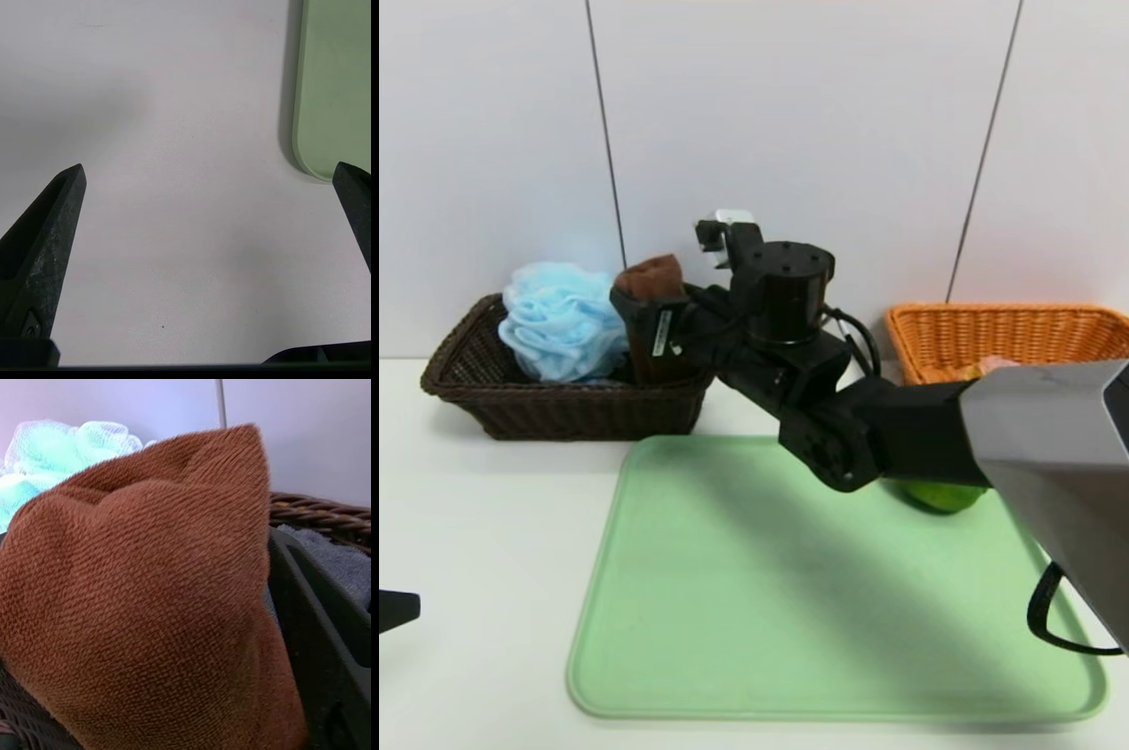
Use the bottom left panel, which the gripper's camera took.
The distance between the camera and pixel 362,511 comes out to 0.217 metres.
From the viewpoint of this photo, pixel 355,383 is 0.197 metres away.
The depth at the grey towel located at 344,564 is 0.204 metres.
